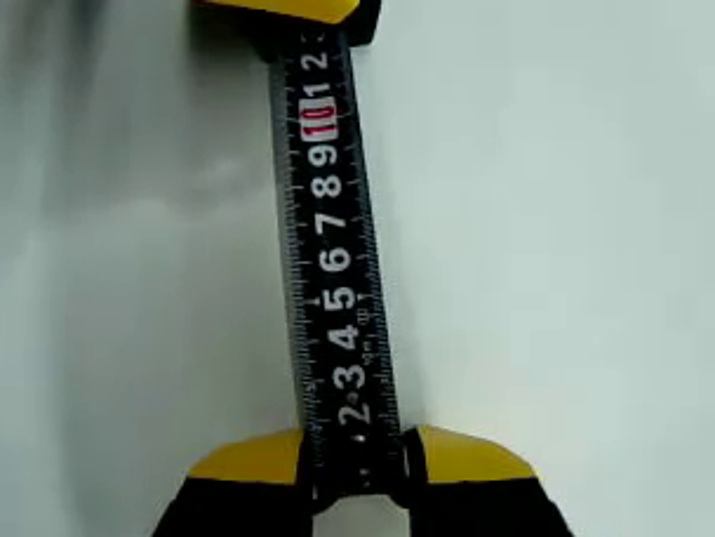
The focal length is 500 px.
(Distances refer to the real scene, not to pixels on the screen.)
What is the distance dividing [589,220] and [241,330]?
0.347ft

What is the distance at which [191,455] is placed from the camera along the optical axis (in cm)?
13.4

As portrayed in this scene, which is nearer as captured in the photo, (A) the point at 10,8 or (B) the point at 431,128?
(B) the point at 431,128

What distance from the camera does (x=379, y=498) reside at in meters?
0.13

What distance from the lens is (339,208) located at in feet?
0.40

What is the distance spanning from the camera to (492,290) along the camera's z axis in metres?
0.14

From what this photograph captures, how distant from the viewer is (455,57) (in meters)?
0.14

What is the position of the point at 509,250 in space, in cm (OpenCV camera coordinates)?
(4.3, -0.4, 13.6)

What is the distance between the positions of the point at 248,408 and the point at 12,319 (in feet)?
0.30

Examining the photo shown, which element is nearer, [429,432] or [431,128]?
[429,432]

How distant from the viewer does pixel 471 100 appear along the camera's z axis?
0.14 meters

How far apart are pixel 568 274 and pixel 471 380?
4.1 centimetres

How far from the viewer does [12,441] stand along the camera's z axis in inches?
5.40

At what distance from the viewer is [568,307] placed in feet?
0.44

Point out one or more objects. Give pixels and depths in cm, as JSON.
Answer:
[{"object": "black blade", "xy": [332, 253], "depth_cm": 12.0}]

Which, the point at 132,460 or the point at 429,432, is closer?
the point at 429,432

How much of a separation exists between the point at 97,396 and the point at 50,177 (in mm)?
77

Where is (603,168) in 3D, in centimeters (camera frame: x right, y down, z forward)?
(7.6, -2.9, 13.7)
